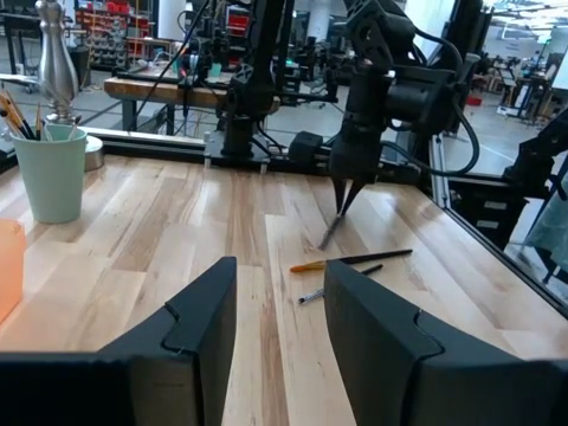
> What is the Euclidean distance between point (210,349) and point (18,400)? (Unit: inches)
1.3
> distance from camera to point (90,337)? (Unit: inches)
11.8
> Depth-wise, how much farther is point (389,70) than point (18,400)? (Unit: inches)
17.6
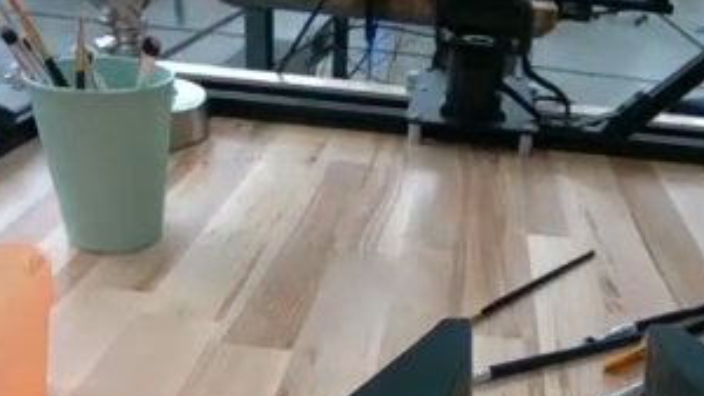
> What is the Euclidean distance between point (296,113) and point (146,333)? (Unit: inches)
15.7
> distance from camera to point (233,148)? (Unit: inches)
28.1
